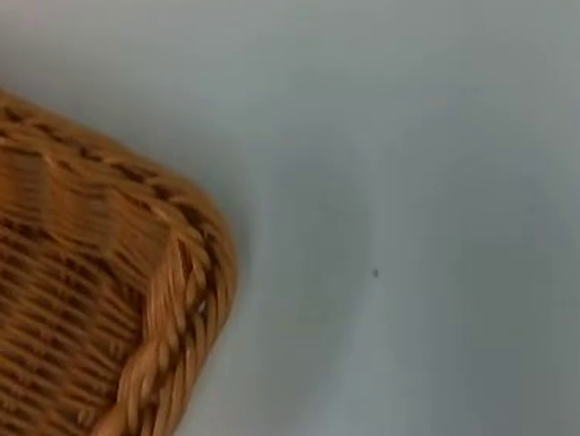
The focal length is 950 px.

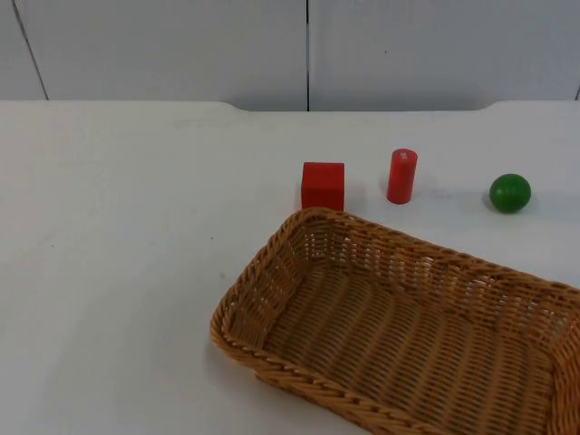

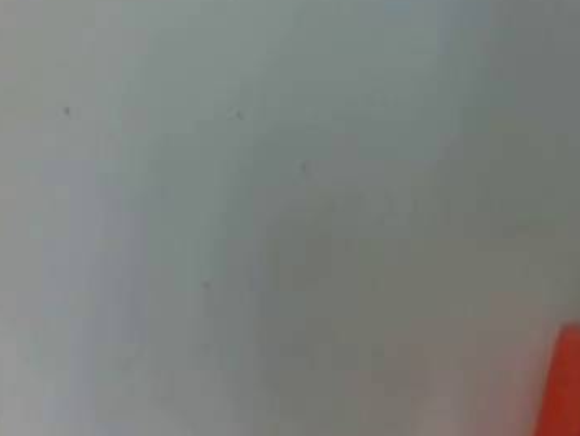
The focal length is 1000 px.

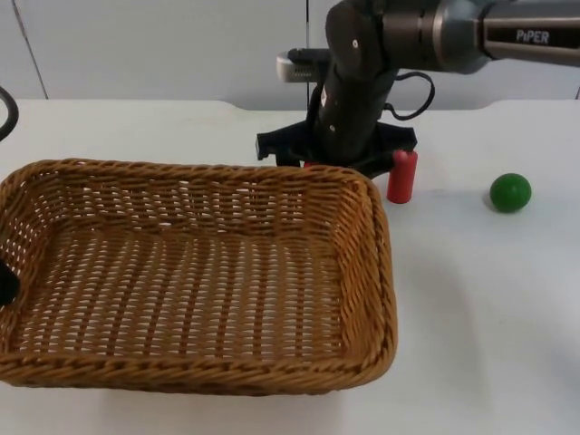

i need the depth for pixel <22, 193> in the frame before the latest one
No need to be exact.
17 centimeters

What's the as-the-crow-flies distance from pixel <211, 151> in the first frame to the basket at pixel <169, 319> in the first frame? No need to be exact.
9 centimeters

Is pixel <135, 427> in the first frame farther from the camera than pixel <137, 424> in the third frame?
Yes

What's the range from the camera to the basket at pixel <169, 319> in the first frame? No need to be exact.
30 centimeters

